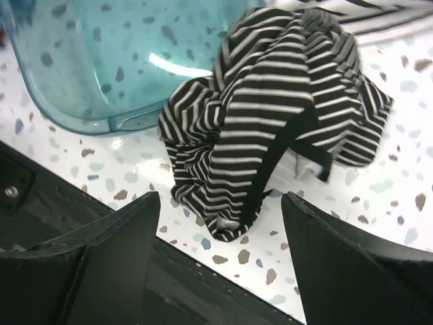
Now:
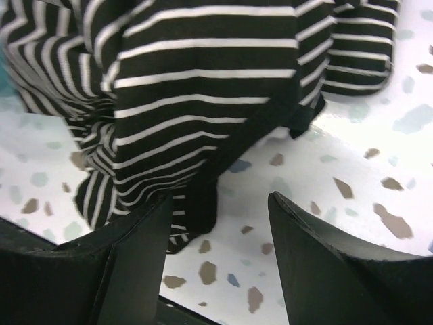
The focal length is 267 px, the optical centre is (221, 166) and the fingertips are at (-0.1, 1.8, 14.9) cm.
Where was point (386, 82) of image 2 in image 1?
[371, 162]
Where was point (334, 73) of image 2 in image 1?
[344, 152]
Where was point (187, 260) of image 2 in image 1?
[232, 247]
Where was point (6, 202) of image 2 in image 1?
[101, 189]
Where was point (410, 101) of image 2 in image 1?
[381, 175]
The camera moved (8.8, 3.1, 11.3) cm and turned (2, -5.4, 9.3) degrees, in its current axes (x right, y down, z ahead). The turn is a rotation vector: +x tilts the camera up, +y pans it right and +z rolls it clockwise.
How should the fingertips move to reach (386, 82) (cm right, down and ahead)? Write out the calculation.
In image 1: (371, 162)
Lens distortion: small
Without the rotation = (371, 162) rotated by (-2, 5.4, -9.3) degrees = (404, 144)
Shift in y = 144 − 82 = 62 px
Pixels from centre = 144 − 166 = -22 px
Depth = (focal length × move down − pixels from centre × move ahead) ÷ shift = (267 × 3.1 − (-22) × 11.3) ÷ 62 = (827.7 − (-248.6)) ÷ 62 = 1076.3 ÷ 62 = 17.4 cm
Right of the camera ≈ 10.9 cm
Down from the camera ≈ -5.6 cm
From the fingertips = (right, down, depth) − fingertips = (10.9, -5.6, 17.4) − (-0.1, 1.8, 14.9) = (11.0, -7.4, 2.5) cm
Between the fingers? no
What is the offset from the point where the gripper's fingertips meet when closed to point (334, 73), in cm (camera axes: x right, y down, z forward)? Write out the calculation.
In image 1: (344, 152)
Lens distortion: small
Without the rotation = (344, 152) rotated by (-2, 5.4, -9.3) degrees = (372, 138)
Shift in y = 138 − 73 = 65 px
Pixels from centre = 138 − 166 = -28 px
Depth = (focal length × move down − pixels from centre × move ahead) ÷ shift = (267 × 3.1 − (-28) × 11.3) ÷ 65 = (827.7 − (-316.4)) ÷ 65 = 1144.1 ÷ 65 = 17.6 cm
Right of the camera = (x − centre x) × depth ÷ focal length = (334 − 221) × 17.6 ÷ 267 = 7.4 cm
Down from the camera = (y − centre y) × depth ÷ focal length = (73 − 166) × 17.6 ÷ 267 = -6.1 cm
From the fingertips = (right, down, depth) − fingertips = (7.4, -6.1, 17.6) − (-0.1, 1.8, 14.9) = (7.5, -7.9, 2.7) cm
Between the fingers? no
